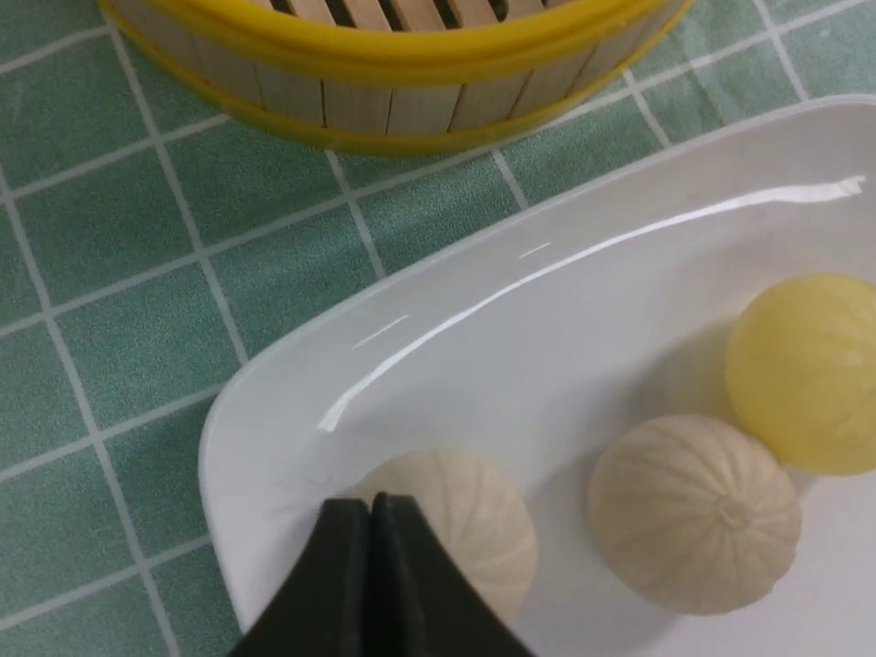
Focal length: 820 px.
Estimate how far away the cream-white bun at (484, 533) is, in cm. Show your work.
True span: about 4.7 cm
Edge pixels: (392, 460), (535, 573)
Apparent span = sqrt((535 - 392)^2 + (573 - 460)^2) = 182 px
Depth = focal length * true span / apparent span = 820 * 4.7 / 182 = 21.2 cm
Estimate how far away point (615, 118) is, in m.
0.258
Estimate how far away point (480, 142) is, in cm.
25.1
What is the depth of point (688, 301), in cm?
24.2
